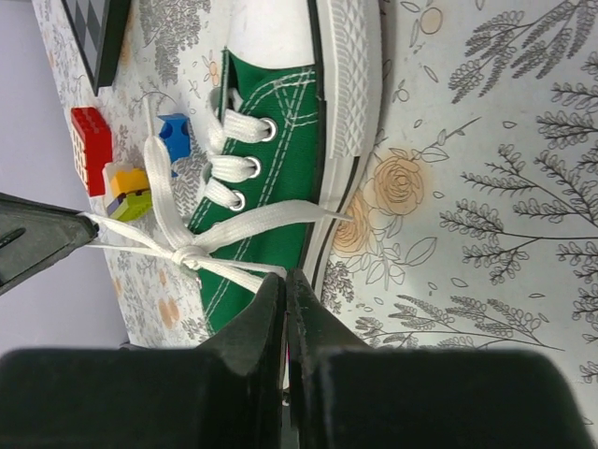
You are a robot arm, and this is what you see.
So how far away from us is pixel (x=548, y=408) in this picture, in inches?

1.2 inches

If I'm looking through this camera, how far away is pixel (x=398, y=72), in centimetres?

16.7 centimetres

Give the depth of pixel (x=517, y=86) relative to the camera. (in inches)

5.3 inches

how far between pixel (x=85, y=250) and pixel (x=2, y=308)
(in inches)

6.5 inches

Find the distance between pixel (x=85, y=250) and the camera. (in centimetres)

77.1 centimetres

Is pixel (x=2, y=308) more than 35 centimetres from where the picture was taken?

Yes

